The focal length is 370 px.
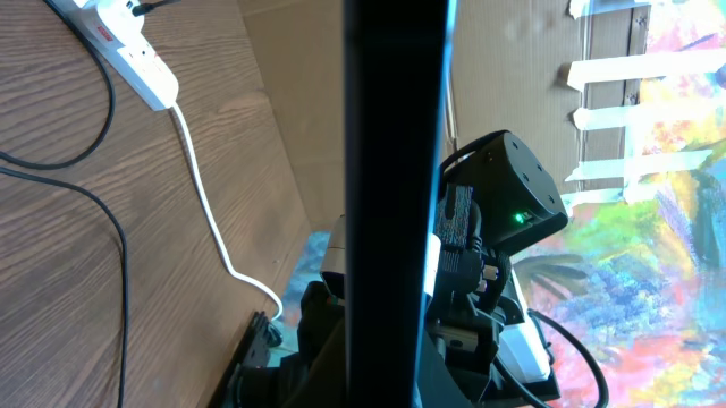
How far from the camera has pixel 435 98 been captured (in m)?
0.043

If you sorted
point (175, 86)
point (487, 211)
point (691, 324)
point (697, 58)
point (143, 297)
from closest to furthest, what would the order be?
point (487, 211)
point (143, 297)
point (175, 86)
point (697, 58)
point (691, 324)

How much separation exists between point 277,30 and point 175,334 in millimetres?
697

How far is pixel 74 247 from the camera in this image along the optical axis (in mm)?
384

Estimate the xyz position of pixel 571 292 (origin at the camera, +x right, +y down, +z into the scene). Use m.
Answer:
(0.616, 0.263, 1.090)

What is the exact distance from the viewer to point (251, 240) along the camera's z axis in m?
0.744

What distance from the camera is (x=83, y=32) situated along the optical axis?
0.421 m

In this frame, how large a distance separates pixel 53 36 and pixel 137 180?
17.7 centimetres

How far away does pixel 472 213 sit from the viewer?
212 millimetres

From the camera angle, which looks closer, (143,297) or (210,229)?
(143,297)

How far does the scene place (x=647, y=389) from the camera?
3.971ft

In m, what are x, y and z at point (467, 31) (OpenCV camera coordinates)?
(0.233, -0.390, 0.824)

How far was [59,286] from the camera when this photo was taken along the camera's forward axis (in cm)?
36.4

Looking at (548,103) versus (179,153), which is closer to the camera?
(179,153)

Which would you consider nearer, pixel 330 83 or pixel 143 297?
pixel 143 297

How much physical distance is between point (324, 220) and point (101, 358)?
717 millimetres

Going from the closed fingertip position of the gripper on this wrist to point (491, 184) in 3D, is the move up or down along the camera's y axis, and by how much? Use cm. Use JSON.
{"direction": "up", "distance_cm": 4.6}

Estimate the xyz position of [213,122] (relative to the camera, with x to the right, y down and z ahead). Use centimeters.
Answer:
(-27.5, -15.0, 67.3)

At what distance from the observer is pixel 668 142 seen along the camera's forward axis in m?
0.889

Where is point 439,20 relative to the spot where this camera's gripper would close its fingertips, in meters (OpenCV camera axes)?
(0.009, -0.054, -0.056)

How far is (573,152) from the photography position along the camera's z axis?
0.919 m

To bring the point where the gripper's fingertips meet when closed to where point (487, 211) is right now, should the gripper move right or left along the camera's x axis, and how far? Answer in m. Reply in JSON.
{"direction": "right", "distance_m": 0.074}

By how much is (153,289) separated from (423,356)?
0.504 meters

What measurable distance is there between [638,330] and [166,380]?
1274 mm

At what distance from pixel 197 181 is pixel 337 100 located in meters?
0.447

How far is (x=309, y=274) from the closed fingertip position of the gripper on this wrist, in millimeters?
957

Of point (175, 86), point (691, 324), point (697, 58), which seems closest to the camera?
point (175, 86)
